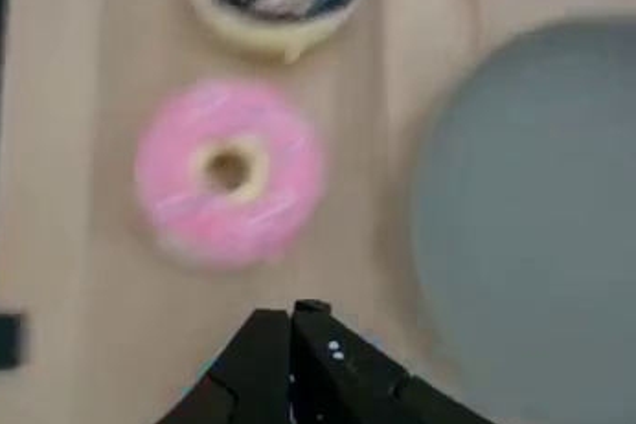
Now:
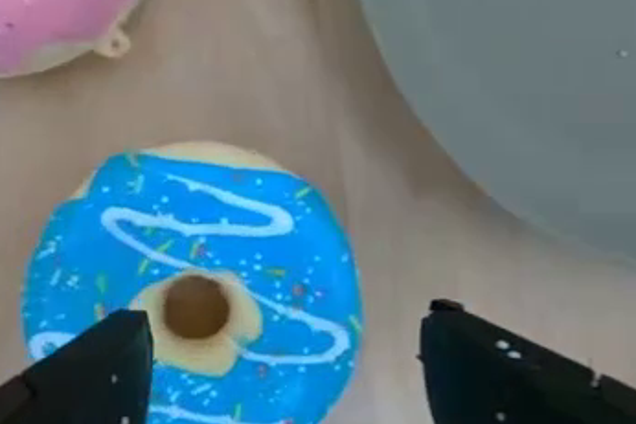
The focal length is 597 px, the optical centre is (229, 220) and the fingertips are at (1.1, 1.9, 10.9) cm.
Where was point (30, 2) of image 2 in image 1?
[248, 235]
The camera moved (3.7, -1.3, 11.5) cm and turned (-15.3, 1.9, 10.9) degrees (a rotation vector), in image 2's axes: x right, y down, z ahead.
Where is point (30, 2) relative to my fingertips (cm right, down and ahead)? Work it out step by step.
Same point in image 1: (248, 235)
Lens distortion: small
Corrected for the turn = (248, 235) rotated by (15.3, -1.9, -10.9) degrees = (216, 72)
Parallax in x = 216 − 30 = 186 px
Pixels from centre = 216 − 229 = -13 px
Depth = (focal length × move right − pixels from centre × move ahead) / parallax = (597 × 3.7 − (-13) × 11.5) / 186 = (2208.9 − (-149.5)) / 186 = 2358.4 / 186 = 12.7 cm
Right of the camera = (x − centre x) × depth / focal length = (30 − 229) × 12.7 / 597 = -4.2 cm
Down from the camera = (y − centre y) × depth / focal length = (2 − 220) × 12.7 / 597 = -4.6 cm
Offset = (right, down, depth) − fingertips = (-4.2, -4.6, 12.7) − (1.1, 1.9, 10.9) = (-5.3, -6.5, 1.8) cm
Between the fingers? no
